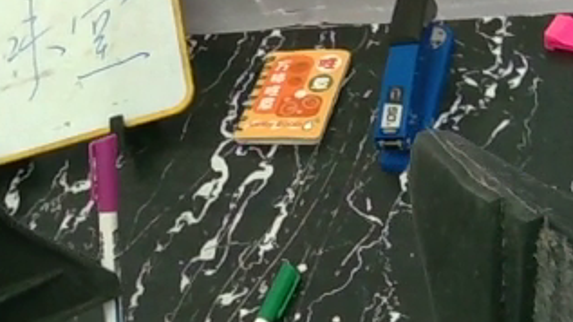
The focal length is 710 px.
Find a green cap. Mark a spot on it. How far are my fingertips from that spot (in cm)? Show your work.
Where the fingertips would meet: pixel (199, 143), depth ~ 14.9 cm
Green cap: pixel (286, 281), depth ~ 46.6 cm
Forward = object depth - fingertip depth = 46.6 - 14.9 = 31.7 cm
Right of the fingertips ~ 4.0 cm
Down from the fingertips ~ 12.6 cm
Straight-line distance = sqrt(forward**2 + right**2 + down**2) = sqrt(31.7**2 + 4.0**2 + 12.6**2) = 34.3 cm
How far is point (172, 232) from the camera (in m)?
0.557
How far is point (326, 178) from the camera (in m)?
0.532
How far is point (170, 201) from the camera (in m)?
0.583
